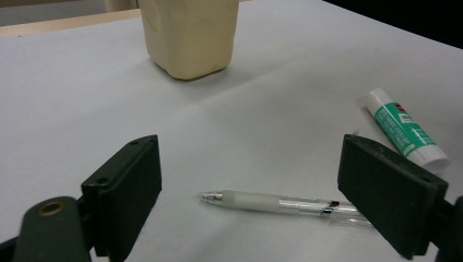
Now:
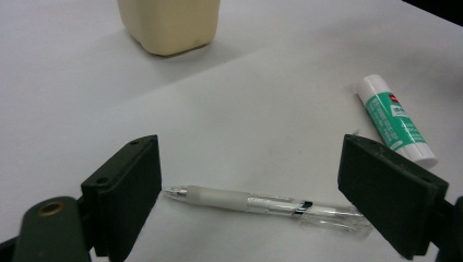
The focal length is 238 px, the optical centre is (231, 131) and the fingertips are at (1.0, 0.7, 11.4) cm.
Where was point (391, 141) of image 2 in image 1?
[403, 145]
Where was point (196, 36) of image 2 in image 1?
[214, 61]
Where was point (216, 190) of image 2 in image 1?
[250, 193]
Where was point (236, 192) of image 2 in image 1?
[268, 195]
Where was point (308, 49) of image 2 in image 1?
[315, 70]
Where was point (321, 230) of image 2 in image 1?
[350, 228]
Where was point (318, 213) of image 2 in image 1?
[345, 212]
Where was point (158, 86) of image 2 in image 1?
[183, 106]
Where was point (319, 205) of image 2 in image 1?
[345, 205]
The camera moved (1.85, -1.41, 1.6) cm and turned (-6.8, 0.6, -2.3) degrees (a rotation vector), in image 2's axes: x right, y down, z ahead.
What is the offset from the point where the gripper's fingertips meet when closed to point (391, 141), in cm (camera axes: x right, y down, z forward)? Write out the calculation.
In image 1: (403, 145)
Lens distortion: small
Without the rotation = (403, 145) rotated by (6.8, -0.6, 2.3) degrees = (399, 124)
Parallax in y = 124 - 141 = -17 px
Pixels from centre = 124 - 131 = -7 px
Depth = (focal length · move down - pixels from centre · move ahead) / parallax = (238 · (-1.41) - (-7) · 1.6) / (-17) = (-335.58 - (-11.2)) / (-17) = -324.38 / (-17) = 19.1 cm
Right of the camera ≈ 13.0 cm
Down from the camera ≈ 0.8 cm
Offset = (right, down, depth) - fingertips = (13.0, 0.8, 19.1) - (1.0, 0.7, 11.4) = (12.0, 0.1, 7.7) cm
Would closing now pinch that exact spot? no
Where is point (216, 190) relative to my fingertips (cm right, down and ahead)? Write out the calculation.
In image 1: (250, 193)
Lens distortion: small
Without the rotation = (250, 193) rotated by (6.8, -0.6, 2.3) degrees = (245, 164)
Parallax in x = 245 - 216 = 29 px
Pixels from centre = 245 - 231 = 14 px
Depth = (focal length · move right - pixels from centre · move ahead) / parallax = (238 · 1.85 - 14 · 1.6) / 29 = (440.3 - 22.4) / 29 = 417.9 / 29 = 14.4 cm
Right of the camera = (x - centre x) · depth / focal length = (216 - 231) · 14.4 / 238 = -0.9 cm
Down from the camera = (y - centre y) · depth / focal length = (190 - 131) · 14.4 / 238 = 3.6 cm
Offset = (right, down, depth) - fingertips = (-0.9, 3.6, 14.4) - (1.0, 0.7, 11.4) = (-1.9, 2.9, 3.0) cm
Would closing now pinch that exact spot? no
